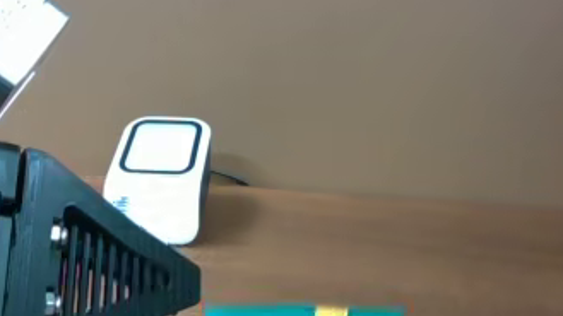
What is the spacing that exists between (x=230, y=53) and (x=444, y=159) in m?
0.256

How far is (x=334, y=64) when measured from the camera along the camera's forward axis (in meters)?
0.589

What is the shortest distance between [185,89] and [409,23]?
24.3 cm

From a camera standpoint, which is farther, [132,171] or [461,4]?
[461,4]

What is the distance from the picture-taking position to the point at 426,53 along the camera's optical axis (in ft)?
1.889

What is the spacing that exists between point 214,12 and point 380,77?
184 millimetres

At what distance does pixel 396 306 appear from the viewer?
0.435 meters

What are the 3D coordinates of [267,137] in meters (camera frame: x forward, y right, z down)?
(0.626, -0.016, -0.022)

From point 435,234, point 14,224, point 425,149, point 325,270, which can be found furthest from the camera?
point 425,149

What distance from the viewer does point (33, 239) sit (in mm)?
154

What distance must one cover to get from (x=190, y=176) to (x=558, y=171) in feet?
1.269

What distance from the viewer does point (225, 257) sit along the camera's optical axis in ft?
1.626

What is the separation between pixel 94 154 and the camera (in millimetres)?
657

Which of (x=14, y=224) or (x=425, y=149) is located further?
(x=425, y=149)

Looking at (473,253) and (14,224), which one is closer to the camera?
(14,224)

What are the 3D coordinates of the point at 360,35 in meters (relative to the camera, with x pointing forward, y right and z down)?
(0.576, 0.078, -0.122)

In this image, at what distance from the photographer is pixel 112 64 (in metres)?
0.615

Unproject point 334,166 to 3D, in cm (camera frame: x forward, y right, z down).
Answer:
(63.0, 5.8, 1.1)

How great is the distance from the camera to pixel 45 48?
18.7cm

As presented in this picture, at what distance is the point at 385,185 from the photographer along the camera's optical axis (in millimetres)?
630

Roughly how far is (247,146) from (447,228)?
232mm

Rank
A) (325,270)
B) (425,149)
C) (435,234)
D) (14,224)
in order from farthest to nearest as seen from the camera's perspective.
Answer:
(425,149) → (435,234) → (325,270) → (14,224)

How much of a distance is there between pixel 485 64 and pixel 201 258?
1.111ft
